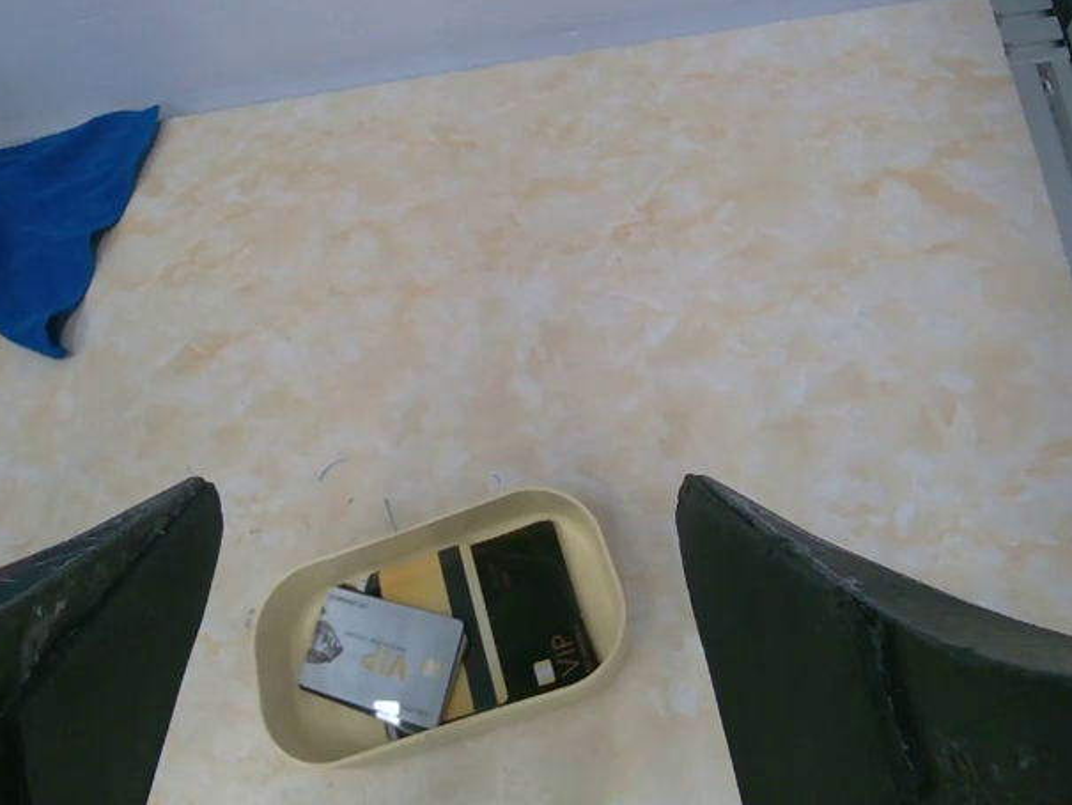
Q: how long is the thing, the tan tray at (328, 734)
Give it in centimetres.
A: 19.6 cm
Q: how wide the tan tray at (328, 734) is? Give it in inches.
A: 4.3 in
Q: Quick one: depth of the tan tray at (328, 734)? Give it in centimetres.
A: 40.3 cm
